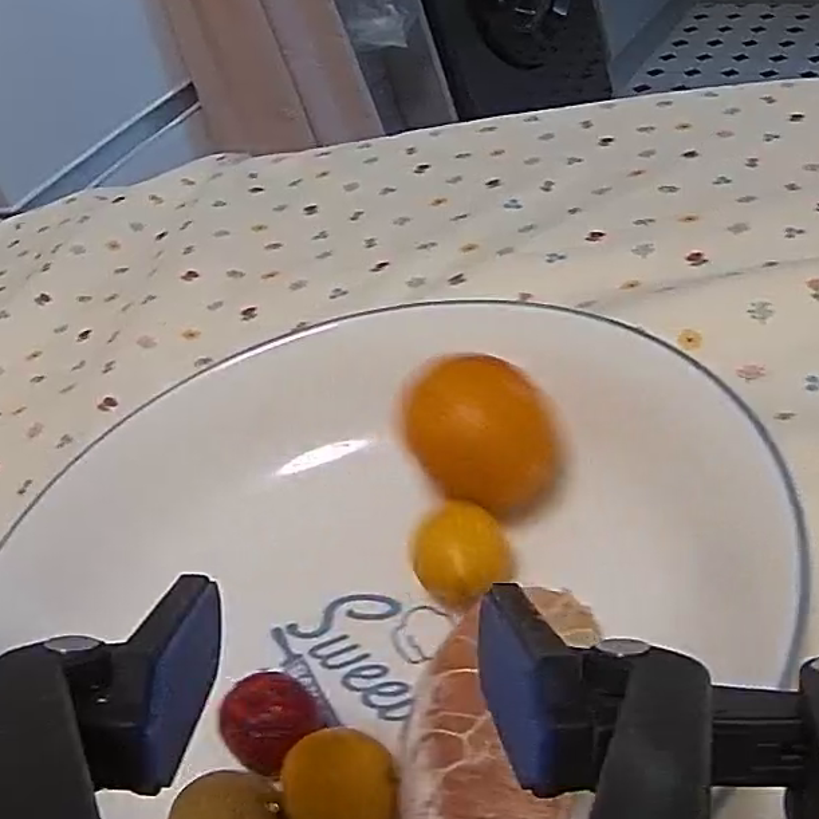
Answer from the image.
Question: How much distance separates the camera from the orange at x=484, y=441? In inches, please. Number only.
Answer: 9.8

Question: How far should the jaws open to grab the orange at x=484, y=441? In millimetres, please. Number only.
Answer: 35

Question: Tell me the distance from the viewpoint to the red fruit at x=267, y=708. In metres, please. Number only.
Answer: 0.212

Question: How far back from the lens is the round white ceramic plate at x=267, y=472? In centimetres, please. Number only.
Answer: 29.3

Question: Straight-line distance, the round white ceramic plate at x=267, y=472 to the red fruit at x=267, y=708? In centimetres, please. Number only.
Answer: 9.3

